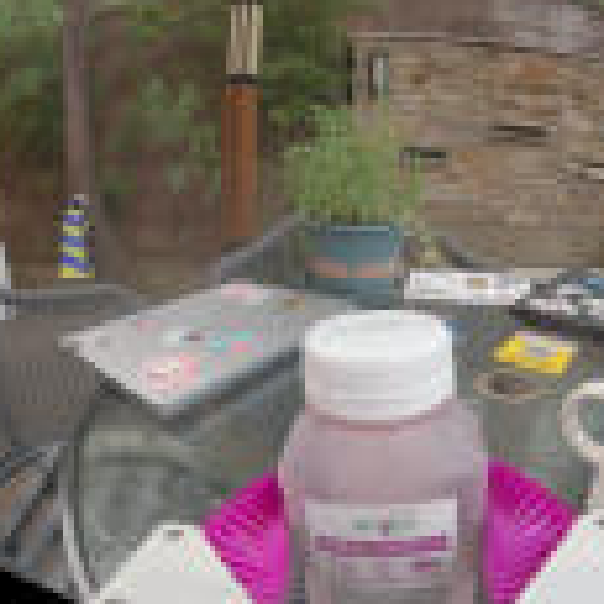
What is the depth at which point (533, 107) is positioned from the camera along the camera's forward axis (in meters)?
2.898

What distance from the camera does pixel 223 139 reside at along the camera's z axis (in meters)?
2.418

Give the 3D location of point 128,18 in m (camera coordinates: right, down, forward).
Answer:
(-1.317, -1.899, 2.568)

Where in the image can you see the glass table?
[118, 480]

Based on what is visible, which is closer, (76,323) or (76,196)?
(76,323)

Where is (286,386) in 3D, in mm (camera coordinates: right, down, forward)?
(-16, 78, 425)

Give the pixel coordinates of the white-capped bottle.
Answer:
(380, 480)

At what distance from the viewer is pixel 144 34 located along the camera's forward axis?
2.589 meters

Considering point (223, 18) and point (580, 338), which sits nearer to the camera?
point (580, 338)

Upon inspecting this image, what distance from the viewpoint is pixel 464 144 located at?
3092 millimetres

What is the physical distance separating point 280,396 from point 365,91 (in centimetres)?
315.9

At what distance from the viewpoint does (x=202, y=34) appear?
2554 mm

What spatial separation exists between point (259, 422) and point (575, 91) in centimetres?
361.2

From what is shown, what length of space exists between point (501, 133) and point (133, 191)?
9.466ft

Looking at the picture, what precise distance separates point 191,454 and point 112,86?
317.6cm

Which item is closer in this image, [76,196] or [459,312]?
[459,312]

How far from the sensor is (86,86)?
2.640 meters

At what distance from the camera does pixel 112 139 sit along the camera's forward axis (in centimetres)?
292.6

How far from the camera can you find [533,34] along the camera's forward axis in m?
2.732
